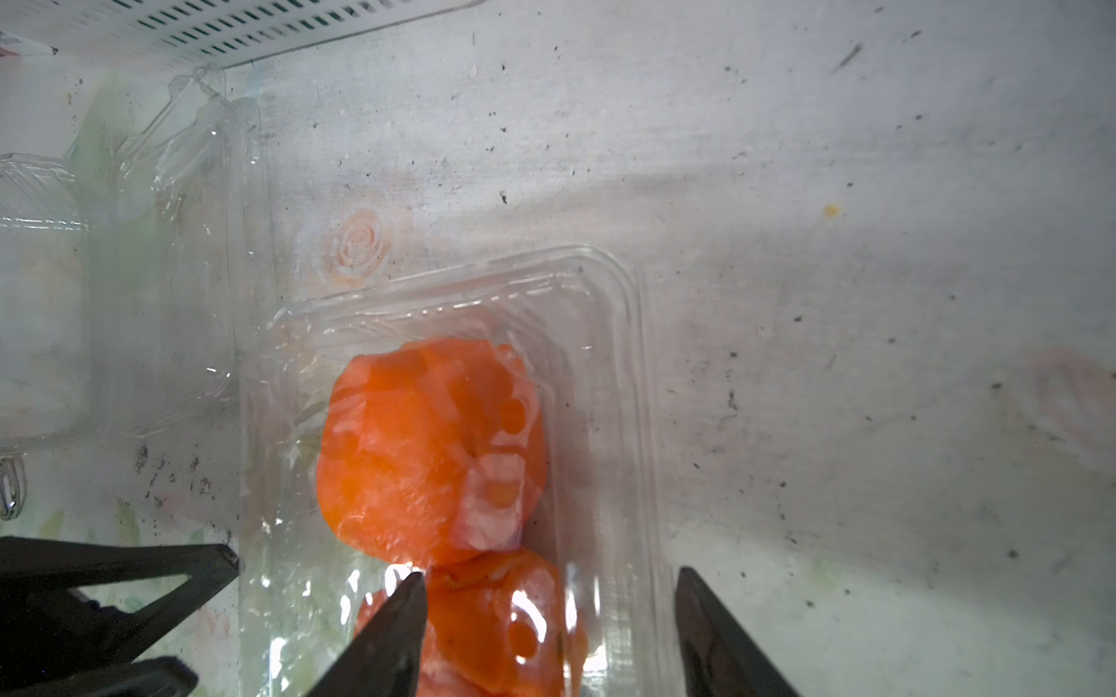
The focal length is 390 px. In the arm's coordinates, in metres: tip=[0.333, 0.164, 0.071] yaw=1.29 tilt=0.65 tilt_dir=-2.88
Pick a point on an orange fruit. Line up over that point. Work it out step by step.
Orange fruit: pixel (432, 460)
Going straight down, the gripper lands at: (610, 513)
Offset right in the image ≈ -0.041 m
Offset up in the image ≈ 0.024 m
Image right, in the arm's axes = (cos(yaw), sin(yaw)) = (cos(1.29), sin(1.29)) = (0.277, 0.961)
Image up, in the arm's axes = (-sin(yaw), cos(yaw)) = (-0.961, 0.277)
Move = offset right × image right + offset up × image up = -0.041 × (0.277, 0.961) + 0.024 × (-0.961, 0.277) = (-0.034, -0.033) m
Goal = tip + move = (0.333, 0.164) + (-0.034, -0.033) = (0.299, 0.131) m
Length of the move = √((-0.034)² + (-0.033)²) = 0.047 m
Lined up before moving (within 0.02 m)? 0.047 ≥ 0.02, so no
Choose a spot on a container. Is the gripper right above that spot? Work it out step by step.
Container: pixel (583, 352)
Going straight down, the gripper lands at: (610, 513)
Offset right in the image ≈ -0.011 m
Offset up in the image ≈ 0.059 m
Image right, in the arm's axes = (cos(yaw), sin(yaw)) = (cos(1.29), sin(1.29)) = (0.277, 0.961)
Image up, in the arm's axes = (-sin(yaw), cos(yaw)) = (-0.961, 0.277)
Move = offset right × image right + offset up × image up = -0.011 × (0.277, 0.961) + 0.059 × (-0.961, 0.277) = (-0.060, 0.006) m
Goal = tip + move = (0.333, 0.164) + (-0.060, 0.006) = (0.273, 0.170) m
Length of the move = √((-0.060)² + 0.006²) = 0.060 m
Lined up (within 0.02 m)? 0.060 ≥ 0.02, so no
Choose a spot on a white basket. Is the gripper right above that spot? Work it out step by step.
White basket: pixel (141, 35)
Going straight down, the gripper lands at: (610, 513)
Offset right in the image ≈ -0.268 m
Offset up in the image ≈ 0.240 m
Image right, in the arm's axes = (cos(yaw), sin(yaw)) = (cos(1.29), sin(1.29)) = (0.277, 0.961)
Image up, in the arm's axes = (-sin(yaw), cos(yaw)) = (-0.961, 0.277)
Move = offset right × image right + offset up × image up = -0.268 × (0.277, 0.961) + 0.240 × (-0.961, 0.277) = (-0.305, -0.191) m
Goal = tip + move = (0.333, 0.164) + (-0.305, -0.191) = (0.028, -0.027) m
Length of the move = √((-0.305)² + (-0.191)²) = 0.360 m
Lined up (within 0.02 m)? 0.360 ≥ 0.02, so no
